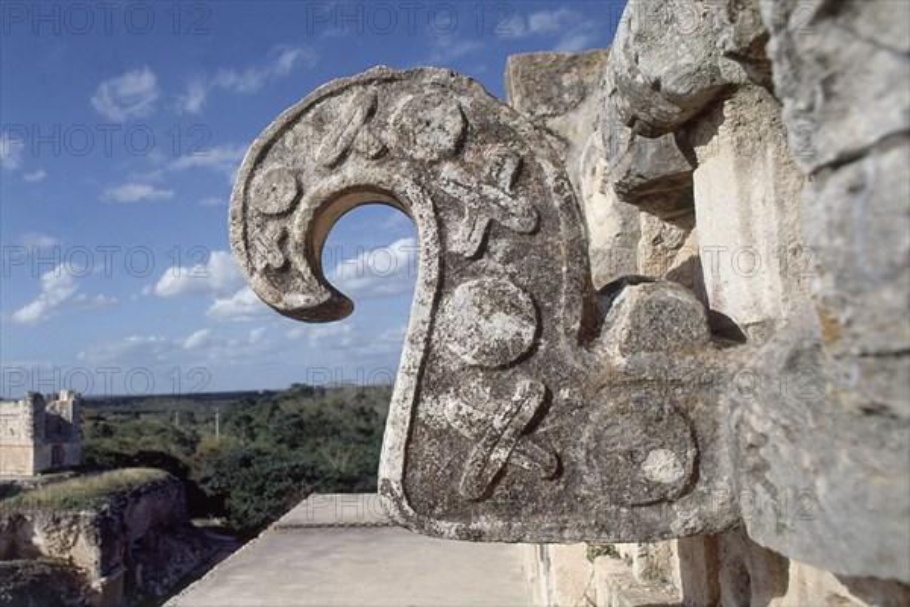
Not the length, the width: how wide is the carved circular motif at (489, 322)? I need it in cm. Just the number. Answer: 12
Camera distance of the carved stone hook ornament? I need it in cm. Just the number. Answer: 152
Tell me how long the carved stone hook ornament is, end to end. I need it in cm. Just the number. Answer: 73
